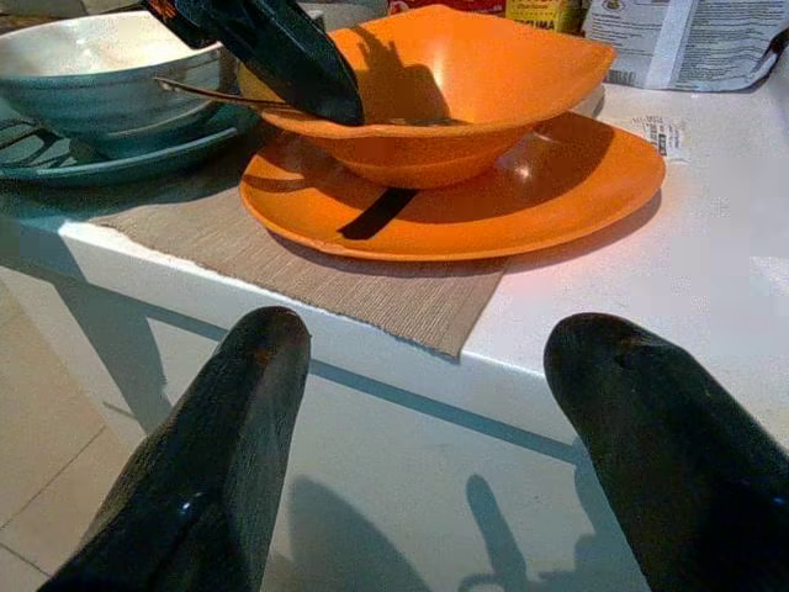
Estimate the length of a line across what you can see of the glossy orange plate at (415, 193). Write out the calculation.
True size ≈ 20.5 cm
Edges: (246, 206), (663, 175)
Size in pixels = √((663 - 246)² + (206 - 175)²) = 418 px
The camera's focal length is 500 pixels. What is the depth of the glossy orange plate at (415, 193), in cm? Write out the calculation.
Distance = focal length · true size / size in pixels = 500 · 20.5 / 418 = 24.5 cm
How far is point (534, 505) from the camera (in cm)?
23.7
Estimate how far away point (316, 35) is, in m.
0.21
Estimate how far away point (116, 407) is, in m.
0.45
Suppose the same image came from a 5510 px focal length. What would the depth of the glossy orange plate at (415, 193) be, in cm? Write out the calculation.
Distance = focal length · true size / size in pixels = 5510 · 20.5 / 418 = 270.2 cm
